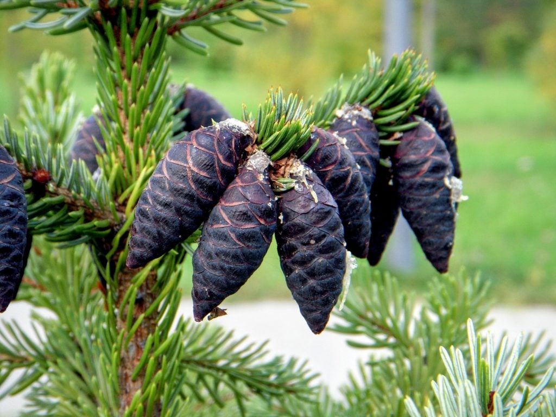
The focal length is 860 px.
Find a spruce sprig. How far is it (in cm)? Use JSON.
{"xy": [380, 92], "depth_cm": 28.5}
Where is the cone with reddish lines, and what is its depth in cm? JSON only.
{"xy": [310, 246], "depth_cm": 22.9}
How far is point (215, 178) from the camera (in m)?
0.230
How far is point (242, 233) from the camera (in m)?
0.225
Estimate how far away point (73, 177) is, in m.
0.283
